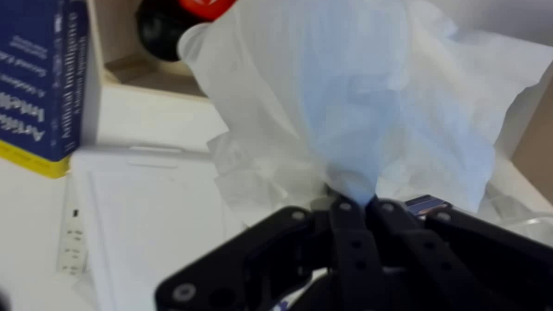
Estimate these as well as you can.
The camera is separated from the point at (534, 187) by 31.9 cm.
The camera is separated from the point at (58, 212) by 46.2 cm.
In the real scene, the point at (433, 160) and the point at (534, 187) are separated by 25.4 cm, point to point.
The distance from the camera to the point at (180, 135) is 38.6 cm.
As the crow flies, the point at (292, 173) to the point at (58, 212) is 43.9 cm.
